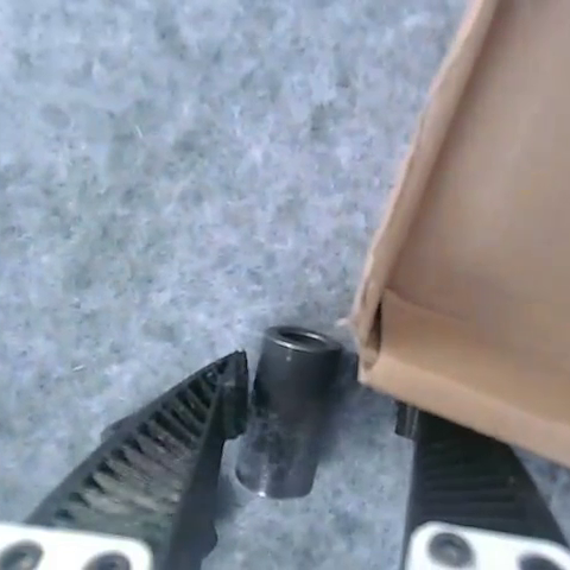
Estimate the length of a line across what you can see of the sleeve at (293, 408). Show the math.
Actual span ≈ 3.8 cm
Opposite edges: (274, 497), (311, 330)
Span in pixels = √((311 - 274)² + (497 - 330)²) = 171 px
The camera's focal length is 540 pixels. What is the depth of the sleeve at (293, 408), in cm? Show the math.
Depth = focal length × actual span / span in pixels = 540 × 3.8 / 171 = 12.0 cm
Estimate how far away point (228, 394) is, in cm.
11.3
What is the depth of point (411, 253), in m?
0.125
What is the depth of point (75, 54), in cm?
13.1
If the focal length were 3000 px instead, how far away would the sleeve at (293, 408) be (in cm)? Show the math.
Depth = focal length × actual span / span in pixels = 3000 × 3.8 / 171 = 66.7 cm
